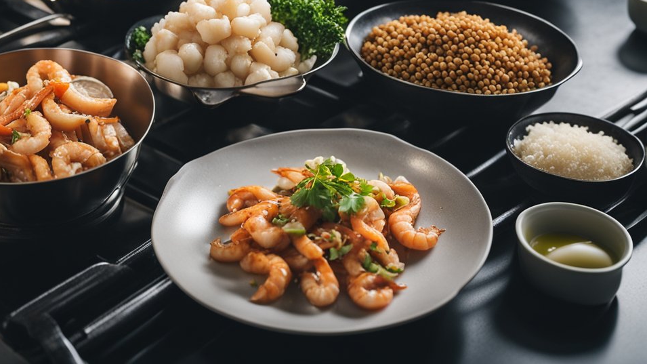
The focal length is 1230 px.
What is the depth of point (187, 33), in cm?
106.9
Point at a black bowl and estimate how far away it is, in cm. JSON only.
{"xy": [465, 100], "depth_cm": 104.4}
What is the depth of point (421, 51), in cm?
110.6
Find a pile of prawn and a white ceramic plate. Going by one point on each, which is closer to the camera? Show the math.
Pile of prawn: at (320, 240), depth ≈ 90.8 cm
White ceramic plate: at (364, 161), depth ≈ 100.8 cm
Depths: 90.8 < 100.8
Closer to the camera: pile of prawn
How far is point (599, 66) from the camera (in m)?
1.21
